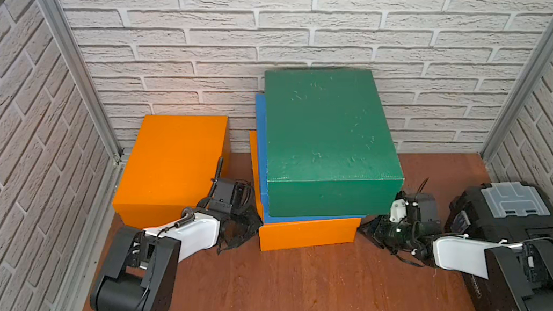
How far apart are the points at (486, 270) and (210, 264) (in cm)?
64.4
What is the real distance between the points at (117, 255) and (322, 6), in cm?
72.3
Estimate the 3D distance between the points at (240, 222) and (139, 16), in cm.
55.5
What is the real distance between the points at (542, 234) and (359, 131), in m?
0.46
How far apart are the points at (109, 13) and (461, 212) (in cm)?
96.5
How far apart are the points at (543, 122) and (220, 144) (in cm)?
85.5
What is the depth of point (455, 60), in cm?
103.6
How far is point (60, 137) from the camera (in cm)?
96.3
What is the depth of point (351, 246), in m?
1.02
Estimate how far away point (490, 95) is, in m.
1.12
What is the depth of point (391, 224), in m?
0.89
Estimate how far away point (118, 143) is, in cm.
123.2
